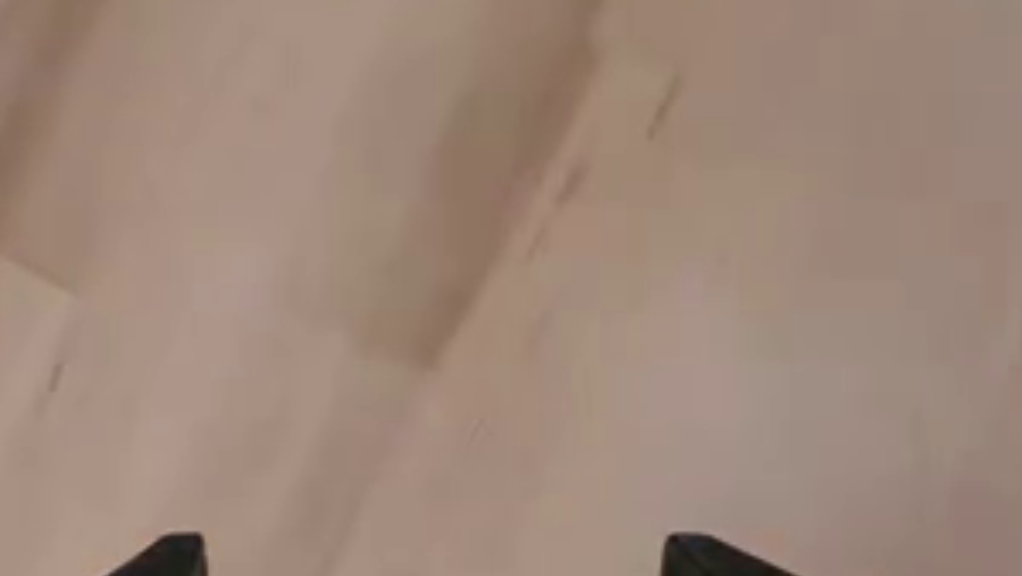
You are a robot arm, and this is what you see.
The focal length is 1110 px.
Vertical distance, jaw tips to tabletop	0.10 m
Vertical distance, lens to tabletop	0.21 m
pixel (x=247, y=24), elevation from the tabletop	0.00 m
